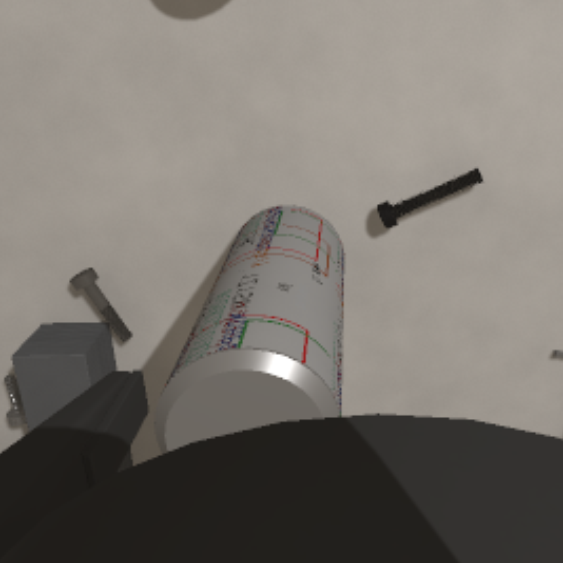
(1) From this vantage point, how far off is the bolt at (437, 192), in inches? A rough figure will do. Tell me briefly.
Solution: Close to 11 inches.
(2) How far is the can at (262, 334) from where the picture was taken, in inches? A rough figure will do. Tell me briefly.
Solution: Roughly 7 inches from the viewpoint.
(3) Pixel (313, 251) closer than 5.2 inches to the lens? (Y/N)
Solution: N
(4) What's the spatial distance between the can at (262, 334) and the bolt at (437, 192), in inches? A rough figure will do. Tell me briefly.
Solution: Somewhere around 5 inches.
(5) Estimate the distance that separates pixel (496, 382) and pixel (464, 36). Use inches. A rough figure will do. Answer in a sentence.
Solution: That's roughly 7 inches.
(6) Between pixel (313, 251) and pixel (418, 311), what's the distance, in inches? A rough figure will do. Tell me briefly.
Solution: approx 4 inches
